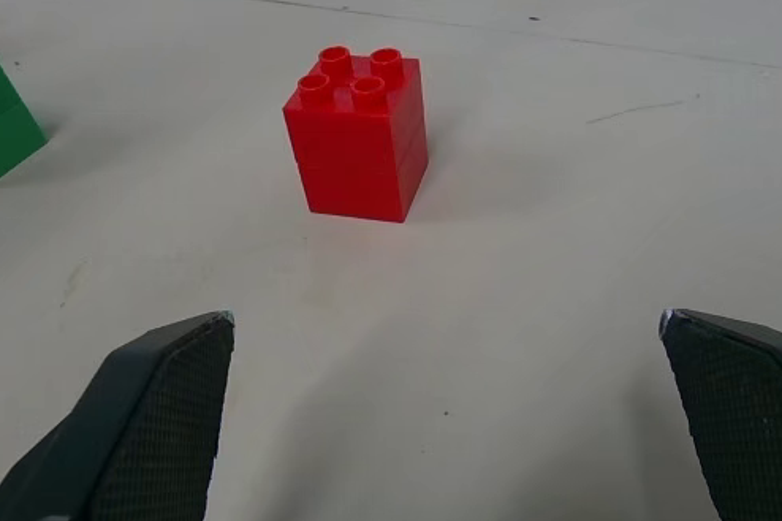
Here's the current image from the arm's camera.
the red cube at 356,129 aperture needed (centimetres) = 3.9
